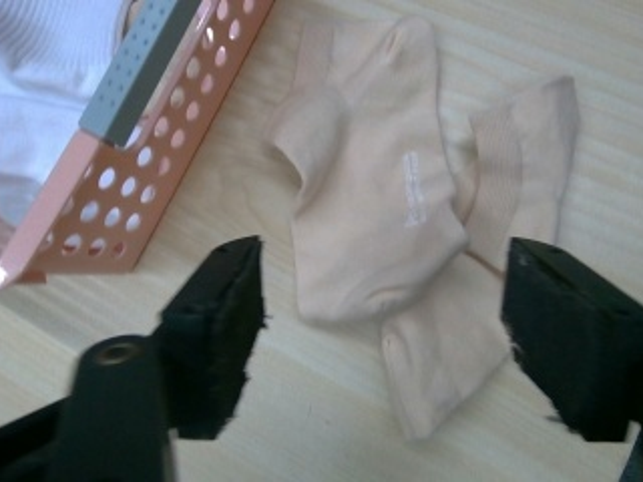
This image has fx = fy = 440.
Query: How far off is pixel <274, 163> from whoever took this picture?
Result: approx. 8.8 inches
Query: Please estimate how far pixel <497, 440> lies from the beige socks @ <376, 201>.
Result: approx. 4.8 inches
Query: Which is closest to the camera between pixel <35, 368> and pixel <497, 440>?
Result: pixel <497, 440>
Query: i need the depth for the beige socks @ <376, 201>
Result: approx. 8.4 inches
Query: From where this photo was taken, how far away is pixel <163, 137>?
Result: approx. 7.8 inches
Query: Which one is farther, camera-wise: pixel <575, 362> or pixel <318, 264>?
Result: pixel <318, 264>
Query: How far off is pixel <575, 362> from pixel <35, 368>?
Result: approx. 10.2 inches
Query: Can you tell how far pixel <414, 282> is from the camera?
Result: approx. 8.0 inches
